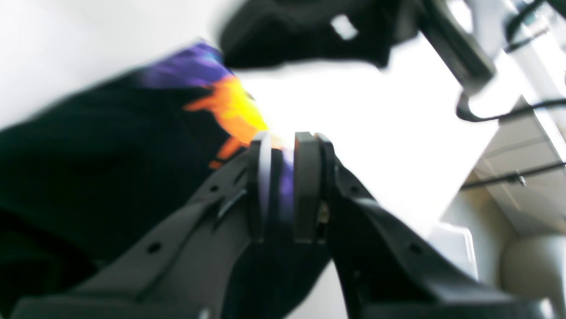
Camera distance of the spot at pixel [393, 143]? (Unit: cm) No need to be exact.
33

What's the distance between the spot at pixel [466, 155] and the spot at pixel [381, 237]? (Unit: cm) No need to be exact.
41

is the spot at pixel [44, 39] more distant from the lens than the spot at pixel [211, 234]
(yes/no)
yes

